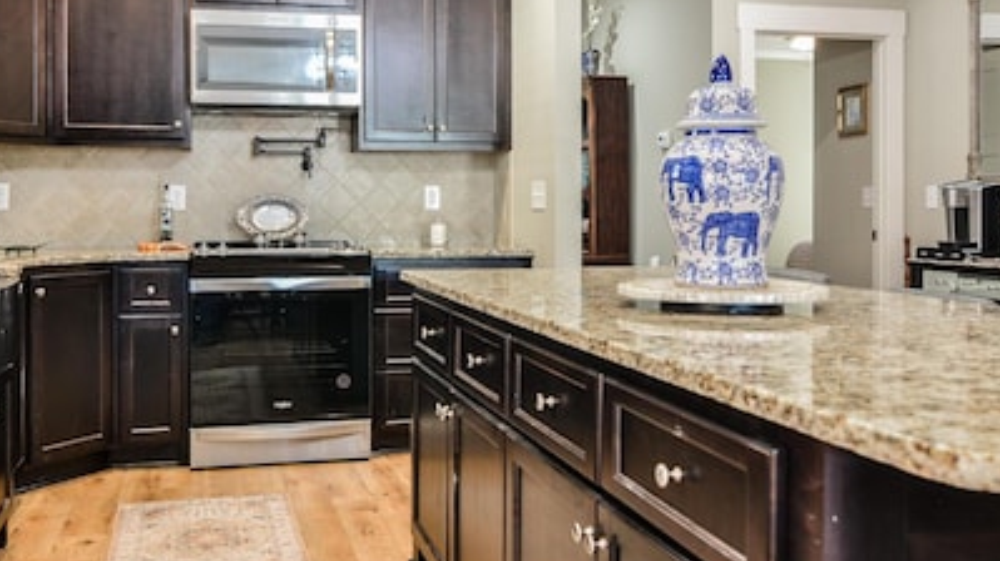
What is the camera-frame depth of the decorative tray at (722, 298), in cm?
176.5
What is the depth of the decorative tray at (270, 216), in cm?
462.5
